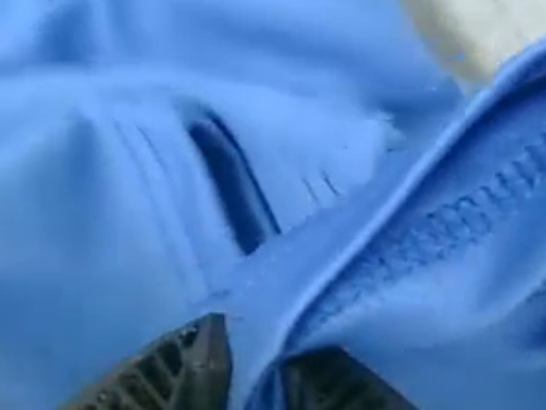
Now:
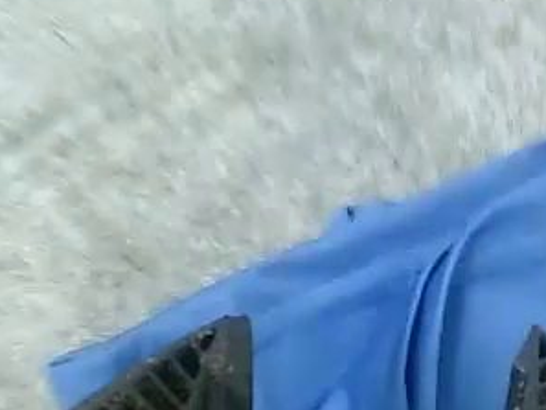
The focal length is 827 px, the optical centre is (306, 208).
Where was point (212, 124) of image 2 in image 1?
out of view
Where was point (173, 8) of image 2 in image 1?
out of view
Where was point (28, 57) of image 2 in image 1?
out of view
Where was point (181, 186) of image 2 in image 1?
out of view
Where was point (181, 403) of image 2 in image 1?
on the gripper
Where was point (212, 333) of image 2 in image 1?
on the gripper
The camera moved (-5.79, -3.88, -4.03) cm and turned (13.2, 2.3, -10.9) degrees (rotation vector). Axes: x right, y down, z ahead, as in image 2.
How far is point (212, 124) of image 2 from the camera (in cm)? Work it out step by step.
In image 1: out of view, so can't triangulate
Estimated depth ≈ 21.9 cm
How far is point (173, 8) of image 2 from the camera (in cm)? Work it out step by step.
In image 1: out of view, so can't triangulate
Estimated depth ≈ 22.0 cm
